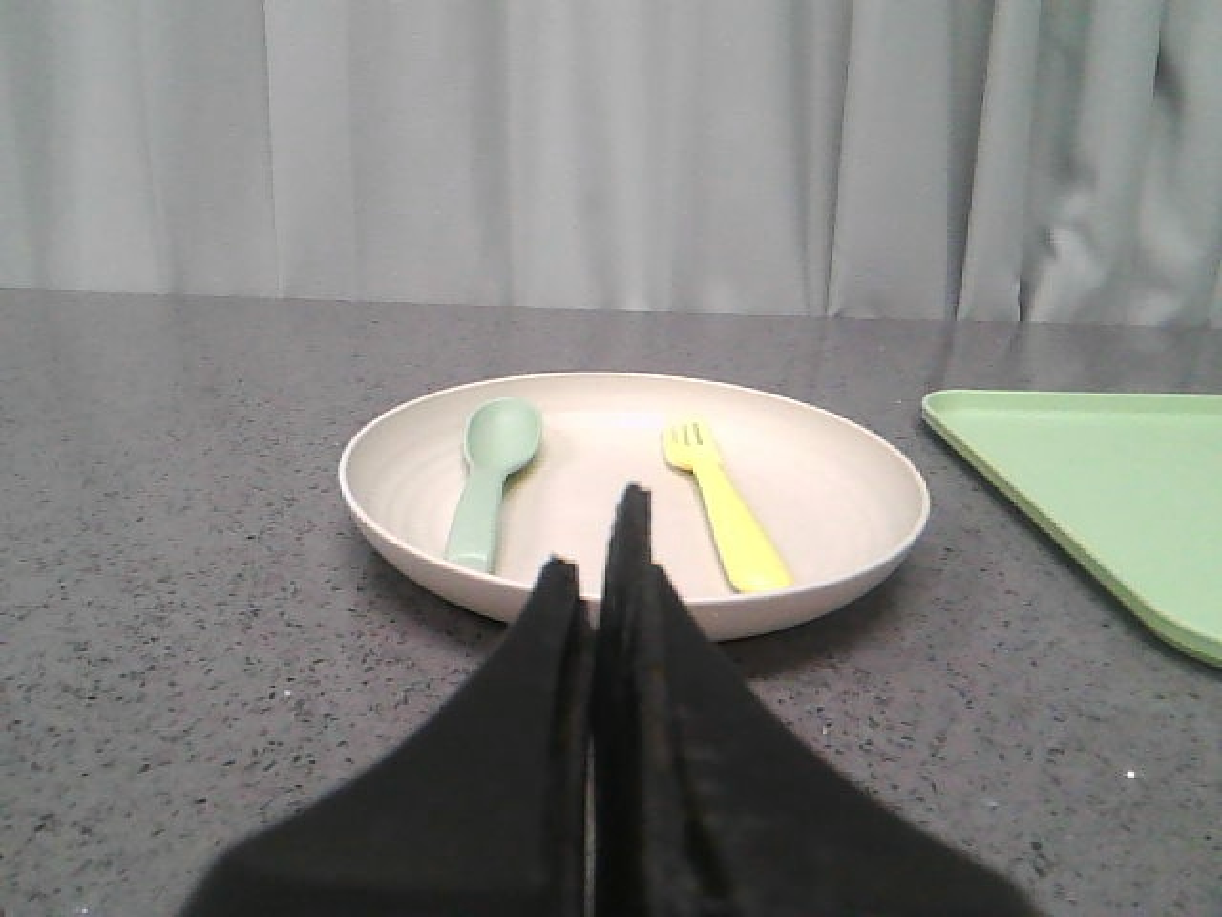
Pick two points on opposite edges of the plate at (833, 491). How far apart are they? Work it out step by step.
Real size: about 20.9 cm
Edges: (340, 476), (922, 528)
Size in the image = sqrt((922 - 340)^2 + (528 - 476)^2) = 584 px
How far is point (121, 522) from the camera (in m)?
0.371
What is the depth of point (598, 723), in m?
0.103
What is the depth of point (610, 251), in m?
0.756
